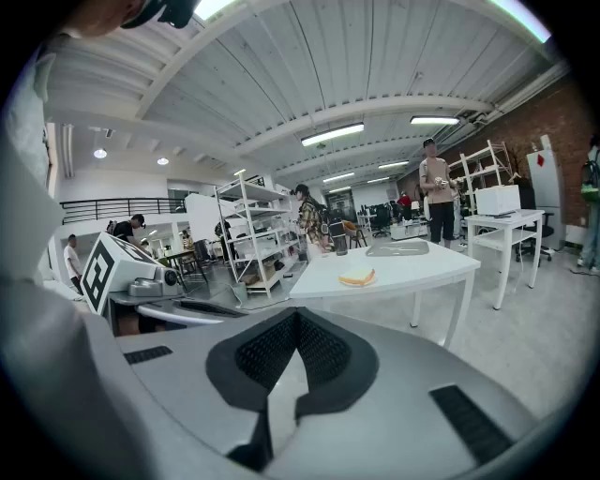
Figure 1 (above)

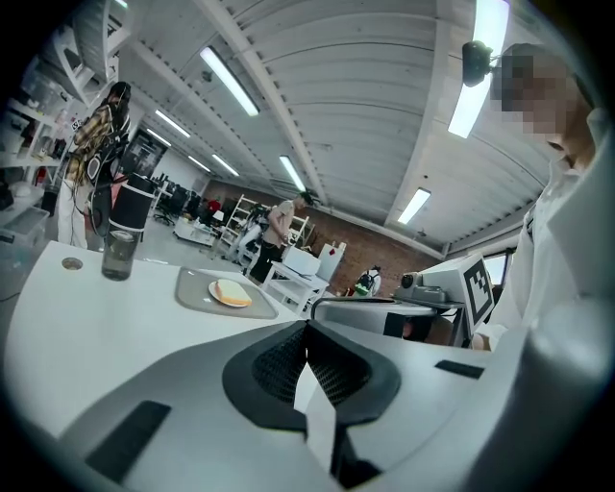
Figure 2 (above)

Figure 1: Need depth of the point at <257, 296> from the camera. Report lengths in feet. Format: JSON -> {"estimate_ft": 7.4}
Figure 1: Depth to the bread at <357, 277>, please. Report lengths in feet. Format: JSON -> {"estimate_ft": 1.6}
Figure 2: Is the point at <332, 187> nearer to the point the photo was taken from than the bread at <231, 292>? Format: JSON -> {"estimate": false}
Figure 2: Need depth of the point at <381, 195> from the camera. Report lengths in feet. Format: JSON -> {"estimate_ft": 9.6}
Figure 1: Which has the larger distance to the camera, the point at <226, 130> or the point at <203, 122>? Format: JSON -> {"estimate": "point at <226, 130>"}
